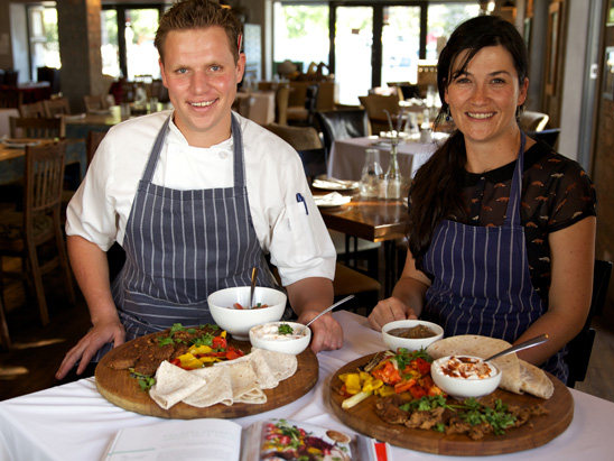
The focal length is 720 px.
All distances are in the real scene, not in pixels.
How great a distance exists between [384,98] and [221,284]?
19.9ft

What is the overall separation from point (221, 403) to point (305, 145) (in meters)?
3.36

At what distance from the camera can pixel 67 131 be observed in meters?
6.73

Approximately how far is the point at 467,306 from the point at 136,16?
51.9ft

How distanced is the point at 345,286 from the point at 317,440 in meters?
1.86

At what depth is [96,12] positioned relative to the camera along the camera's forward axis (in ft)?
30.8

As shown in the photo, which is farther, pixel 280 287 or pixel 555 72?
pixel 555 72

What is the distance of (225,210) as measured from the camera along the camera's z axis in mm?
1861

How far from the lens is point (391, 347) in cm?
143

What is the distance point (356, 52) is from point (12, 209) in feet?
37.2

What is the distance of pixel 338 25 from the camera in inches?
596

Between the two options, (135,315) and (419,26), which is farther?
(419,26)

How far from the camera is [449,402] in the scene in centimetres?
121

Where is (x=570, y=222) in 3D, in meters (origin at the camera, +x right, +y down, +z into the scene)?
(0.62, -0.02, 1.69)

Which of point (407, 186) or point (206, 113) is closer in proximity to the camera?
point (206, 113)

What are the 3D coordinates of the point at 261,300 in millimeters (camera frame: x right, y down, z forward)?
(-102, 156, 1627)

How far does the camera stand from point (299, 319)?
5.52ft

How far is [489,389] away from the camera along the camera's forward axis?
1191mm

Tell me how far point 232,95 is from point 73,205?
1.79ft

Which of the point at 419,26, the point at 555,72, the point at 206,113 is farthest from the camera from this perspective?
the point at 419,26

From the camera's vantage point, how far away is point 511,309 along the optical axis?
177 centimetres

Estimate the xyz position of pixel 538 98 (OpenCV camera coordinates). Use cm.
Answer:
(309, -176, 958)

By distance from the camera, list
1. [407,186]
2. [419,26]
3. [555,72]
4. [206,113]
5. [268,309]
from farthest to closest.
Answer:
[419,26] → [555,72] → [407,186] → [206,113] → [268,309]
